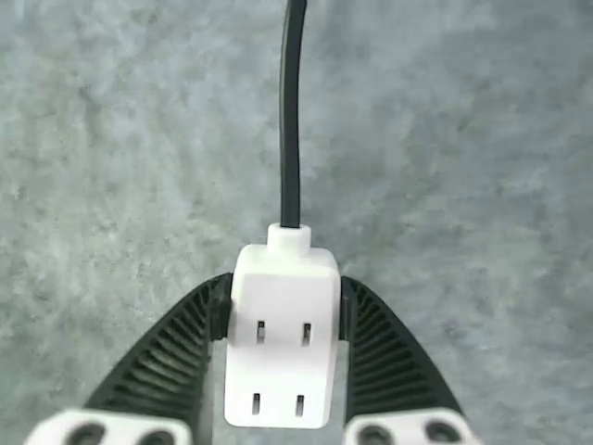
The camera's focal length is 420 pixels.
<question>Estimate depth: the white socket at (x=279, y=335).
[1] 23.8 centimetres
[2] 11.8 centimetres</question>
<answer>2</answer>
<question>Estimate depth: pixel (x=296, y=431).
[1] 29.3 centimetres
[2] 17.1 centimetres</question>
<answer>2</answer>
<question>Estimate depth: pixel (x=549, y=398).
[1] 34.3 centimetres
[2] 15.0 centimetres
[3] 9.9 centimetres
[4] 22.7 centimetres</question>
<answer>2</answer>
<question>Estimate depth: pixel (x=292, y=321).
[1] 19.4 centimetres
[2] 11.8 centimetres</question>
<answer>2</answer>
